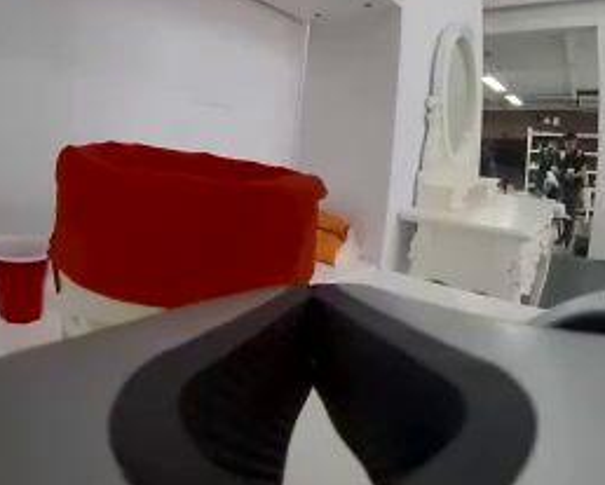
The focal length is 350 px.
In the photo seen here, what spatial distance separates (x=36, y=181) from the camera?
1.318ft

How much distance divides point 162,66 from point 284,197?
1.413ft

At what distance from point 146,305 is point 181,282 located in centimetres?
2.3

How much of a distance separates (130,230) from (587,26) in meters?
3.997

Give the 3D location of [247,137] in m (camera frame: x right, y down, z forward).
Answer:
(-0.108, -0.201, 0.660)

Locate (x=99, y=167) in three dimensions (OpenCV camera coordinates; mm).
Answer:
(-104, -33, 164)

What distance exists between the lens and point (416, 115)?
118.8cm

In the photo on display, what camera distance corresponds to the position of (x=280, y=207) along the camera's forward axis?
7.69 inches

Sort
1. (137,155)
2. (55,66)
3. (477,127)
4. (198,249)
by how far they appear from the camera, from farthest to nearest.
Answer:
(477,127) → (55,66) → (137,155) → (198,249)

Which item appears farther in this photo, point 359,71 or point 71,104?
point 359,71

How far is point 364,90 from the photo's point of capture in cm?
62.8

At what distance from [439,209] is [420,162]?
19.6 centimetres

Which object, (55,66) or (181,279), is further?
(55,66)

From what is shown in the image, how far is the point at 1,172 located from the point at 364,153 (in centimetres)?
59.2

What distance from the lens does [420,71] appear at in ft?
3.754

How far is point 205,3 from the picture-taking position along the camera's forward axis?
1.614 feet

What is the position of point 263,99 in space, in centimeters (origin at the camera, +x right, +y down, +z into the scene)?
(-7.8, -28.2, 66.3)

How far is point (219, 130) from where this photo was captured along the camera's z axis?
0.605 meters

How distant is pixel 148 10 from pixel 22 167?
29.8 cm

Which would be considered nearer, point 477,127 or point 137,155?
point 137,155

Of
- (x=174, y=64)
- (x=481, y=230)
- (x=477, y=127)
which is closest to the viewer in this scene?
(x=174, y=64)

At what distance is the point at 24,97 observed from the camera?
35.0 centimetres

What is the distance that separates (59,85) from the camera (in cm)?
37.8
